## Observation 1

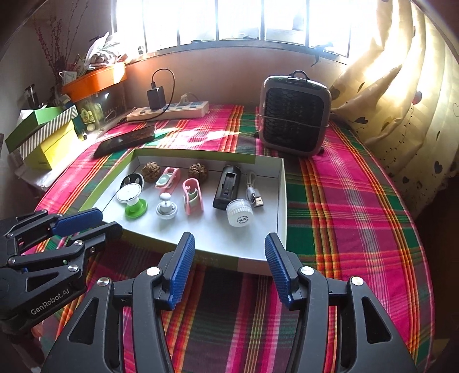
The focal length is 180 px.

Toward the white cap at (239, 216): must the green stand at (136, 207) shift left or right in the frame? right
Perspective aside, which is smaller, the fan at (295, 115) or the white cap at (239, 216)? white cap
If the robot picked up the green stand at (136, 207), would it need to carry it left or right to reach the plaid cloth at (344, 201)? right
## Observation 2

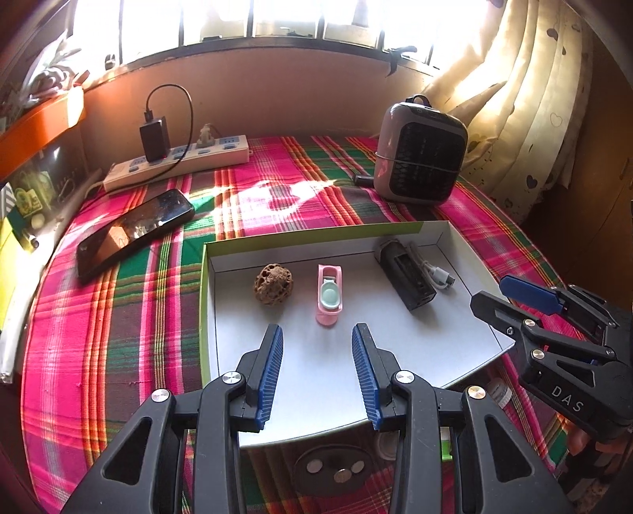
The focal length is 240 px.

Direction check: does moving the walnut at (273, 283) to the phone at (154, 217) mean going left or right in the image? left
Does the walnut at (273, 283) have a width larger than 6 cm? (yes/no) no
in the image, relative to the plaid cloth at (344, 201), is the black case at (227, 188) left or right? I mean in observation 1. left
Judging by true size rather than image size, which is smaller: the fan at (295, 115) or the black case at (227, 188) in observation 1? black case
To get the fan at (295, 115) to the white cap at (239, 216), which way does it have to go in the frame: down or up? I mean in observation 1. down
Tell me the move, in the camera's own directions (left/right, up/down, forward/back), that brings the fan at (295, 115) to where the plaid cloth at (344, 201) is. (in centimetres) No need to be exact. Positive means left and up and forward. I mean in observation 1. [-6, -13, -3]
